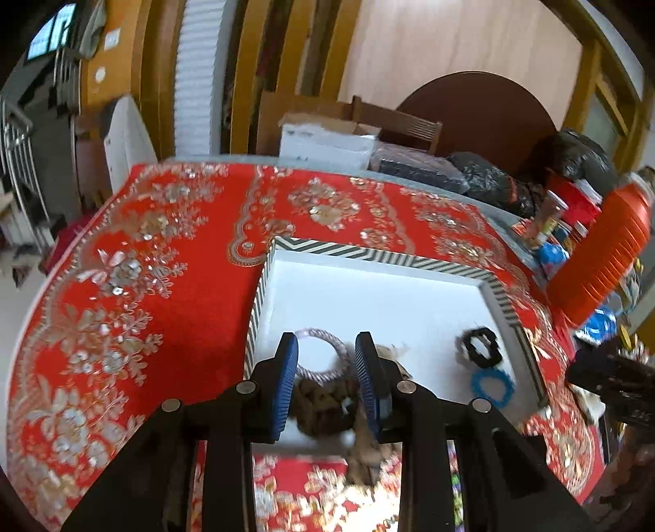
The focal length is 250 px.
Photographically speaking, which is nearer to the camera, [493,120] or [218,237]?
[218,237]

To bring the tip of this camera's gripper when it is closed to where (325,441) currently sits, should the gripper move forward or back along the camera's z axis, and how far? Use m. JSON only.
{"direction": "forward", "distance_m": 0.042}

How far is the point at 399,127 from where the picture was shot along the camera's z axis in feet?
2.73

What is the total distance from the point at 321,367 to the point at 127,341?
201 mm

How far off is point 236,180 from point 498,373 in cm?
53.1

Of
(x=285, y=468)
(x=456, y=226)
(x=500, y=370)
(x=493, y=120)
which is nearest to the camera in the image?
(x=285, y=468)

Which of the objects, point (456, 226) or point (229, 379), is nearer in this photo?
point (229, 379)

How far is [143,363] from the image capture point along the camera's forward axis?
0.18m

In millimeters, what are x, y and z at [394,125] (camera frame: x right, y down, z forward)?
(257, -576, 825)

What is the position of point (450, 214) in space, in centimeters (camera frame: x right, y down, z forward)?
(28.5, -14.0, 52.7)

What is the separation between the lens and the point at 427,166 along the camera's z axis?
685 mm

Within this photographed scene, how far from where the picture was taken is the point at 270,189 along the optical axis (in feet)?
1.44

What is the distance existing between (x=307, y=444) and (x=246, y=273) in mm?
198

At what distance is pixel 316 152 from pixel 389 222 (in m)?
0.34

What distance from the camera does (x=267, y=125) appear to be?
2.773 feet

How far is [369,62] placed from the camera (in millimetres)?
790

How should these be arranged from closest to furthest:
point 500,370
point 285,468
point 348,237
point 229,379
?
point 285,468, point 229,379, point 500,370, point 348,237

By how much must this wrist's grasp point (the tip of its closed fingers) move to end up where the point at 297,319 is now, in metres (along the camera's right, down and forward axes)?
(-0.031, 0.010, 0.121)

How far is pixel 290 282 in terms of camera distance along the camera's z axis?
0.28 metres

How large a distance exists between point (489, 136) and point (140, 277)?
145.4 cm

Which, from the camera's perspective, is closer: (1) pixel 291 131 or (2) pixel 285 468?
(2) pixel 285 468

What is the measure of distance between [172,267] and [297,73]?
3.004 ft

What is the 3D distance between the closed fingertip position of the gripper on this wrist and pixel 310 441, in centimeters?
10.8

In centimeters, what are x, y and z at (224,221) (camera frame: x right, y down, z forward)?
(-15.5, -8.0, 34.9)

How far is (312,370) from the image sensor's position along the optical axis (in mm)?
215

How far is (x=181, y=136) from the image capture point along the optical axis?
854mm

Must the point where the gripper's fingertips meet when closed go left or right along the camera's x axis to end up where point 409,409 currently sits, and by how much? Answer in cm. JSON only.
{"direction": "right", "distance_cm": 2.5}
